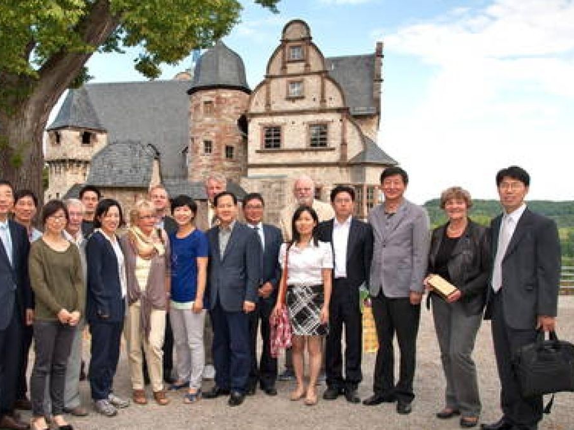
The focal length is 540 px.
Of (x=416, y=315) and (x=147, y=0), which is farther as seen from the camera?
(x=147, y=0)

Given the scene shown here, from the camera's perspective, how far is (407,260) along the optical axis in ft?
17.5

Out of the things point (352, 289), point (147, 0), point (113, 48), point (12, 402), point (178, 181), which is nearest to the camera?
point (12, 402)

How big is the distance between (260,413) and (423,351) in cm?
401

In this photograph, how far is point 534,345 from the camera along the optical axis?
14.6 ft

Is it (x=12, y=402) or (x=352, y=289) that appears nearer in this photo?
(x=12, y=402)

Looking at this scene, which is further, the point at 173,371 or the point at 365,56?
the point at 365,56

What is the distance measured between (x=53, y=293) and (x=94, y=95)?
39.5 meters

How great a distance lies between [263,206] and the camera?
600cm

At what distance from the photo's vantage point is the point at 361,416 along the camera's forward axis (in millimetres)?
5186

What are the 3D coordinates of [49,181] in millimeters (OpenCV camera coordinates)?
(-16578, -2316, 37055)

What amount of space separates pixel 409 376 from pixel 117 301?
294 cm

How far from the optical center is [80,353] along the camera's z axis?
513 centimetres

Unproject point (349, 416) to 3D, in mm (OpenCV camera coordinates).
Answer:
(590, 1908, 5179)

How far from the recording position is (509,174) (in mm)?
4825

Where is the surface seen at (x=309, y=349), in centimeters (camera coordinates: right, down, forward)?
(23, 138, 560)

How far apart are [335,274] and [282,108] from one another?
22095 mm

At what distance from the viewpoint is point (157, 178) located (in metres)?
31.8

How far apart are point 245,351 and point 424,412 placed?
185 cm

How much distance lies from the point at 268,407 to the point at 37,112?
6.39 meters

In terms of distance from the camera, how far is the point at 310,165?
27199mm

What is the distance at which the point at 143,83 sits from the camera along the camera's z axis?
41.1 metres

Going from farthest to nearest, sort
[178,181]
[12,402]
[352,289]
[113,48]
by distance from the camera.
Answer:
[178,181]
[113,48]
[352,289]
[12,402]
